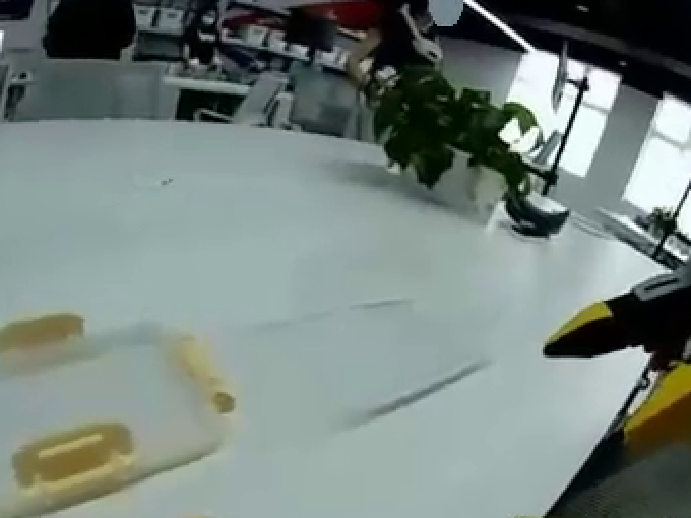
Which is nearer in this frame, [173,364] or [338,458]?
[338,458]

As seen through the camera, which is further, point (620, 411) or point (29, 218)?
point (29, 218)

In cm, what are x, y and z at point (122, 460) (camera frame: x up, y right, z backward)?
(-8.8, -10.6, -16.5)

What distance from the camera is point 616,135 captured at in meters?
4.942

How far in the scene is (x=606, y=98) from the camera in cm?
498.9

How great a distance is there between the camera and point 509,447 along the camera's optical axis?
0.260 metres

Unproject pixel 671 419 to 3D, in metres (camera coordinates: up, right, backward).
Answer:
(-0.066, 0.144, -0.140)

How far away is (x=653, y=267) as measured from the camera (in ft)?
4.023

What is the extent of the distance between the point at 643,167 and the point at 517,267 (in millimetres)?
5679

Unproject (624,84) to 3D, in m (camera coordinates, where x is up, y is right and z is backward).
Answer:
(2.640, 3.792, -4.779)

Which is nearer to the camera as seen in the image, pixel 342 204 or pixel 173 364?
pixel 173 364

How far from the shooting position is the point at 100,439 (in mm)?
155

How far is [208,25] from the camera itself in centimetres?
402.1

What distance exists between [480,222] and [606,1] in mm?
4736

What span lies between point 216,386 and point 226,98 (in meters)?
3.339

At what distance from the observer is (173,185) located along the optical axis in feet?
1.876

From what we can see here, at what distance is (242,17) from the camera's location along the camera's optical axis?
516.4 cm

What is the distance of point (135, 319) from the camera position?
0.929 feet

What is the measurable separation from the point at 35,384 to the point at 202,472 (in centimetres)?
11.9

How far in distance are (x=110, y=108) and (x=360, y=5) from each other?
19.183 feet

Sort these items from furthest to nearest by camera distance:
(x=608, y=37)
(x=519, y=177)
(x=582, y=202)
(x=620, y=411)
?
(x=582, y=202), (x=608, y=37), (x=519, y=177), (x=620, y=411)

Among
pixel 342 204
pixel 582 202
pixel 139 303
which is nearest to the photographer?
pixel 139 303

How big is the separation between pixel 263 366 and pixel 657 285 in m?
0.264
